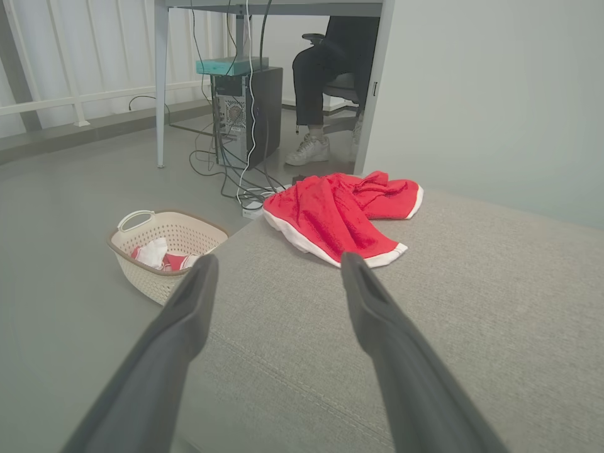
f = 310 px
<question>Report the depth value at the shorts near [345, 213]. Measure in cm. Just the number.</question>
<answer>41.2</answer>
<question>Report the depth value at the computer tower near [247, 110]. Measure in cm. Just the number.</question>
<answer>149.7</answer>
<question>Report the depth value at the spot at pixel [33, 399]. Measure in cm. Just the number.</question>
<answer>56.5</answer>
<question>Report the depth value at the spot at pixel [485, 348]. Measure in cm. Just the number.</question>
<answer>27.7</answer>
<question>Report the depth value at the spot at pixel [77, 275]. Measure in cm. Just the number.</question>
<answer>89.8</answer>
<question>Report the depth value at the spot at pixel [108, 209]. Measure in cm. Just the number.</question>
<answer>125.9</answer>
